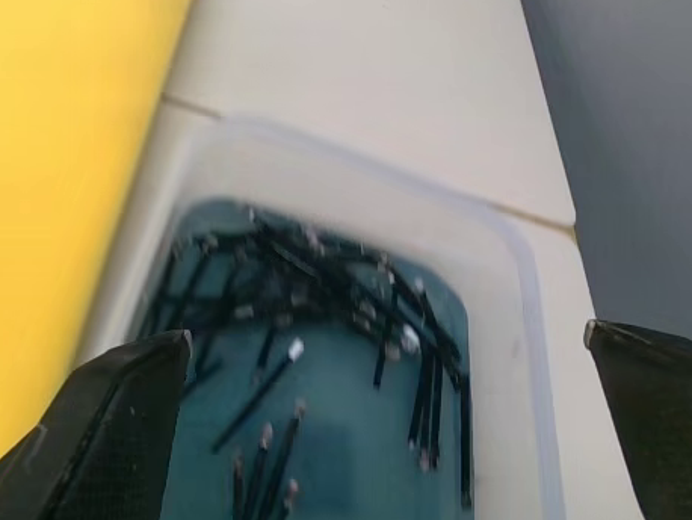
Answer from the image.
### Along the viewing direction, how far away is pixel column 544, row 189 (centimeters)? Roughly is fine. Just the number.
36

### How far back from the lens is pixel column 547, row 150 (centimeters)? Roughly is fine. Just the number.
39

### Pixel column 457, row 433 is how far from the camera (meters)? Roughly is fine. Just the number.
0.25

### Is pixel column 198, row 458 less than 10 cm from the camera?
No.

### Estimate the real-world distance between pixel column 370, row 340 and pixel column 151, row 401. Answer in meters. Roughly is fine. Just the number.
0.18

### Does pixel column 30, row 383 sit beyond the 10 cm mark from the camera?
Yes.

